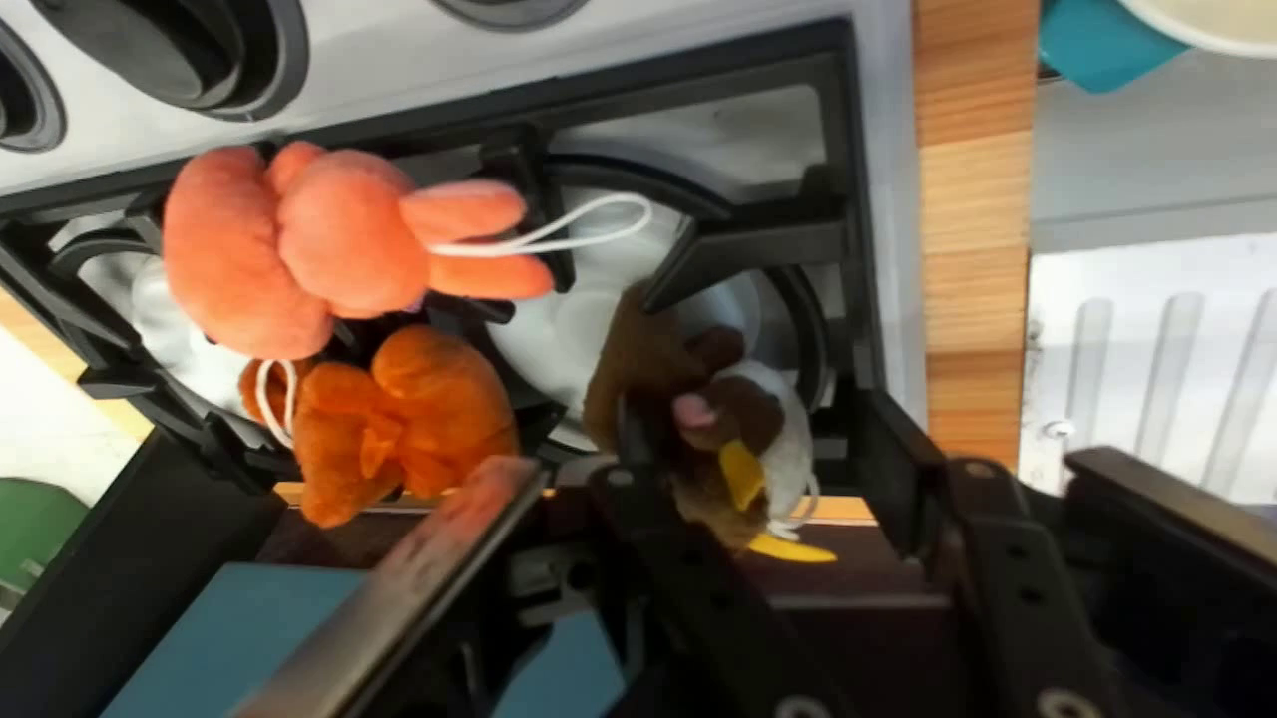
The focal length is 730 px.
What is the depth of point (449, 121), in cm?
15.9
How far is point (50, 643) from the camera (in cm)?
29.4
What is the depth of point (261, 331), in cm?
16.3
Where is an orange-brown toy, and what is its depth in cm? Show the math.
Position in the image: (401, 422)
Endpoints: (295, 452), (501, 385)
Span in pixels = √((501 - 295)² + (452 - 385)²) = 217 px
True span ≈ 5.6 cm
Depth = focal length × true span / span in pixels = 730 × 5.6 / 217 = 18.8 cm
